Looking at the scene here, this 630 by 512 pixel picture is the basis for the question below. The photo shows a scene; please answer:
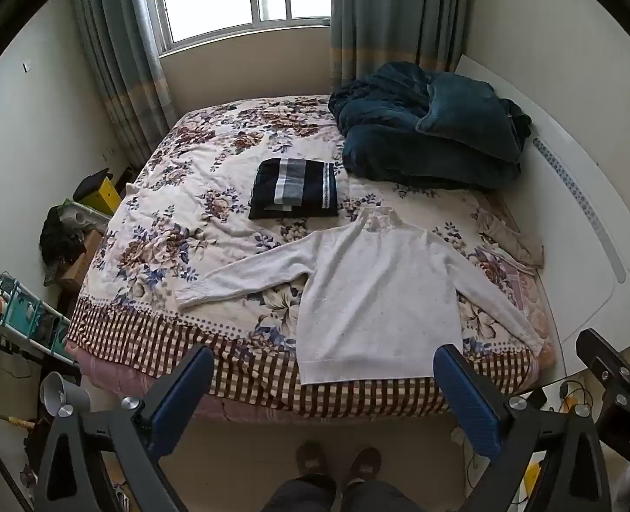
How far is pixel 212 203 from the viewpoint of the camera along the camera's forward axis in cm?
89.4

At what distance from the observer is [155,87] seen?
5.294 feet

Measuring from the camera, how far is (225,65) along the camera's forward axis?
1.638 metres

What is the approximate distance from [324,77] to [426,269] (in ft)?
5.797

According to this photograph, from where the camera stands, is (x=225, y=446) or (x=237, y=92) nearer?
(x=225, y=446)

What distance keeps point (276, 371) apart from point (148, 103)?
2438mm

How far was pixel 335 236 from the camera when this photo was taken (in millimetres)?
765

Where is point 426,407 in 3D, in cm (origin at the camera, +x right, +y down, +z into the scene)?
(26.7, 36.7, 53.2)

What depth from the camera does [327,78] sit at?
1.737m

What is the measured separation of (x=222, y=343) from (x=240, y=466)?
0.926m

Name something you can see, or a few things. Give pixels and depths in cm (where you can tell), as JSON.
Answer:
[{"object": "folded dark striped garment", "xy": [294, 189], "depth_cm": 80.8}, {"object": "white headboard", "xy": [590, 233]}, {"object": "white long-sleeved sweater", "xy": [377, 303], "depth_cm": 64.6}]

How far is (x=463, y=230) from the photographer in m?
0.776

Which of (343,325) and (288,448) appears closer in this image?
(343,325)

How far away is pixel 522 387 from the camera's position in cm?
49.8

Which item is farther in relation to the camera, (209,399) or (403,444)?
(403,444)

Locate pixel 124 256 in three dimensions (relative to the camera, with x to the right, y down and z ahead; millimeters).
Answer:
(-678, -3, 778)

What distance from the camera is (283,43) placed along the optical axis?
151.0 centimetres

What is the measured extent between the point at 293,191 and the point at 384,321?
0.465 metres
